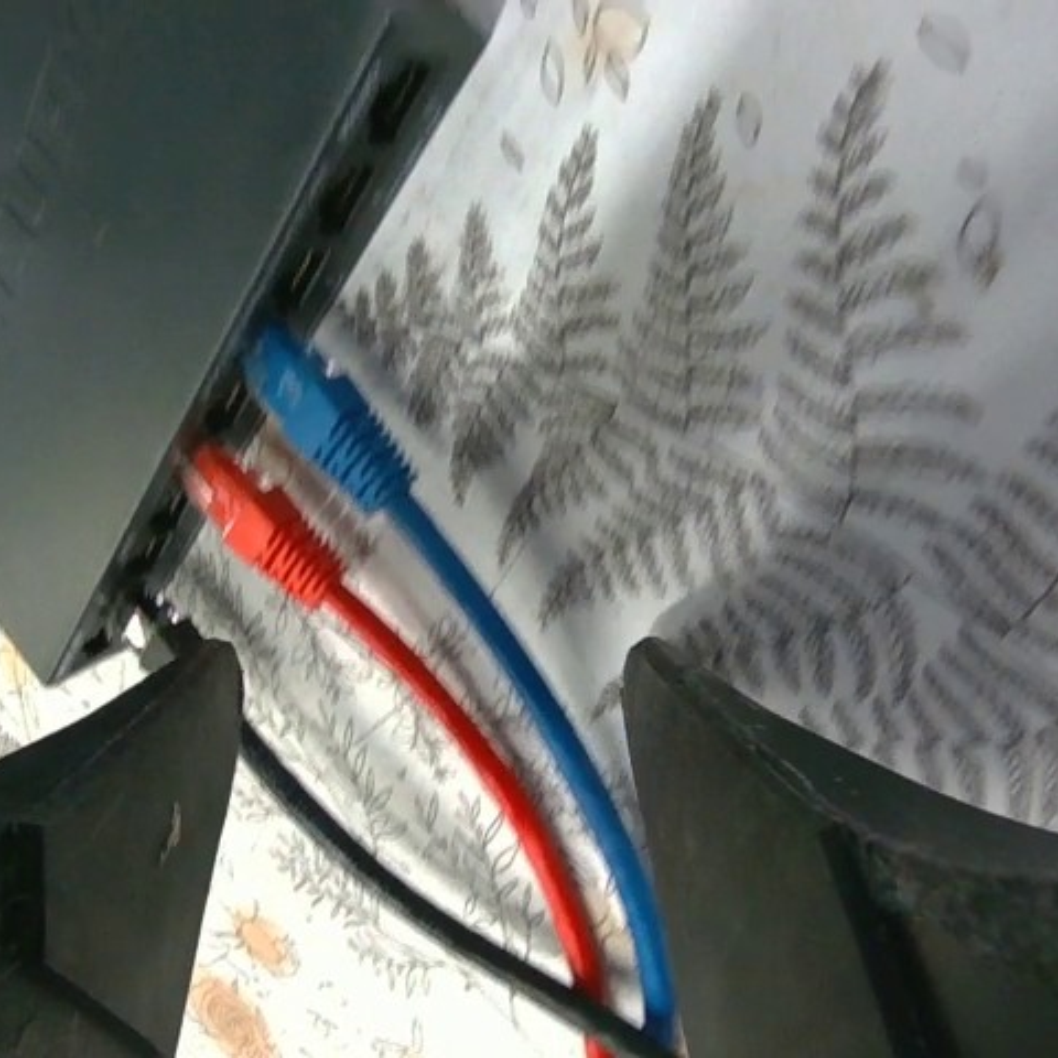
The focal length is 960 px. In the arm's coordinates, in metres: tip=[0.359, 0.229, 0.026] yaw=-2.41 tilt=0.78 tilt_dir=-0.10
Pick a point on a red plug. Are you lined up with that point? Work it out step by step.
Red plug: pixel (254, 516)
Spot straight below the gripper: (481, 624)
Gap right in the image ≈ -0.043 m
Gap up in the image ≈ 0.014 m
Image right, in the arm's axes = (cos(yaw), sin(yaw)) = (cos(-2.41), sin(-2.41)) = (-0.744, -0.668)
Image up, in the arm's axes = (-sin(yaw), cos(yaw)) = (0.668, -0.744)
Move = gap right × image right + gap up × image up = -0.043 × (-0.744, -0.668) + 0.014 × (0.668, -0.744) = (0.041, 0.018) m
New position = tip + move = (0.359, 0.229) + (0.041, 0.018) = (0.400, 0.247) m
Distance to move = √(0.041² + 0.018²) = 0.045 m
Lined up (within 0.02 m)? 0.045 ≥ 0.02, so no
